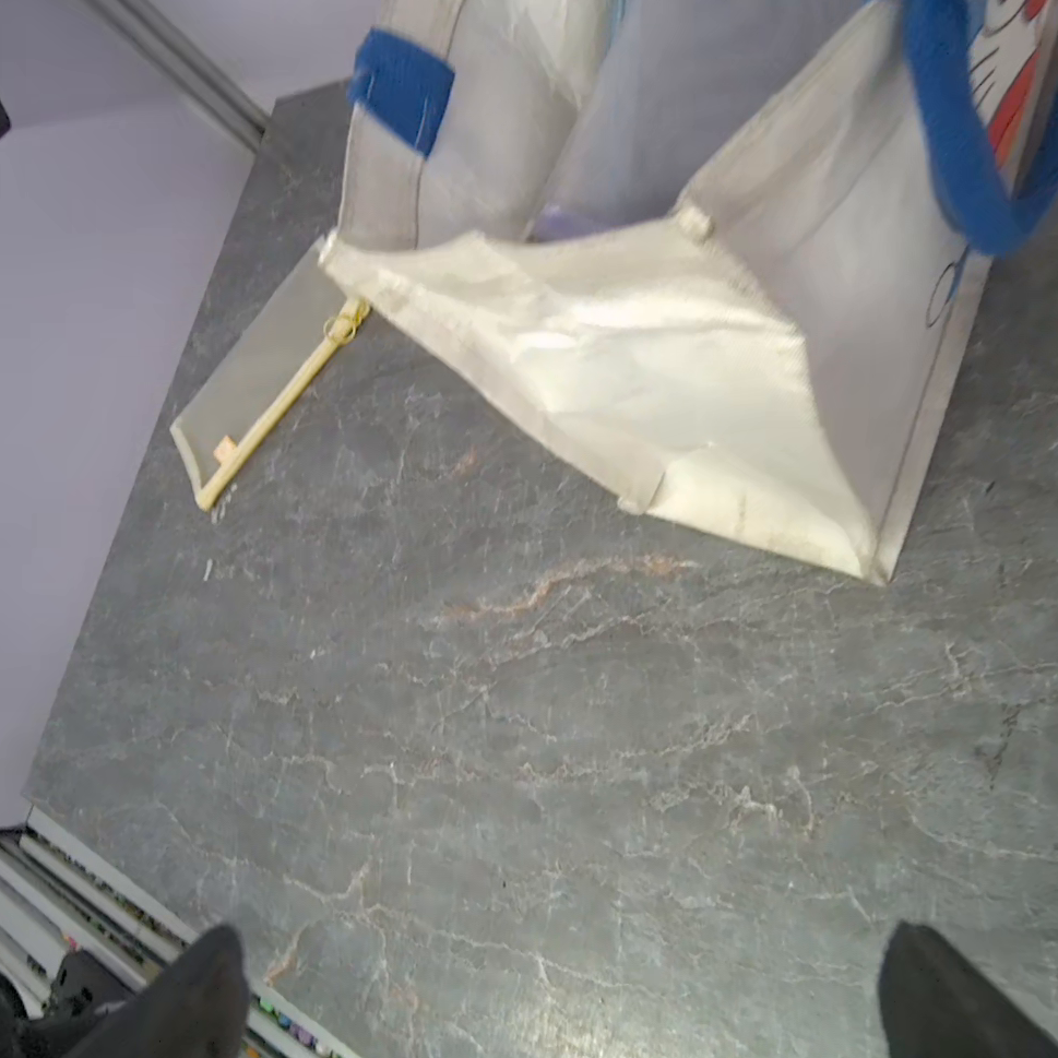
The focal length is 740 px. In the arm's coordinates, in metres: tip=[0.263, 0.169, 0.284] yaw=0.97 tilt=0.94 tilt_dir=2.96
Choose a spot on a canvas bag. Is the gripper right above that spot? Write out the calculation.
Canvas bag: pixel (726, 348)
Going straight down, the gripper lands at: (871, 898)
Gap right in the picture ≈ 0.001 m
Gap up in the picture ≈ 0.155 m
Picture right, in the arm's axes = (cos(yaw), sin(yaw)) = (cos(0.97), sin(0.97)) = (0.565, 0.825)
Picture up, in the arm's axes = (-sin(yaw), cos(yaw)) = (-0.825, 0.565)
Move = gap right × picture right + gap up × picture up = 0.001 × (0.565, 0.825) + 0.155 × (-0.825, 0.565) = (-0.127, 0.088) m
Goal = tip + move = (0.263, 0.169) + (-0.127, 0.088) = (0.136, 0.257) m
Distance to move = √((-0.127)² + 0.088²) = 0.155 m
Lined up (within 0.02 m)? 0.155 ≥ 0.02, so no
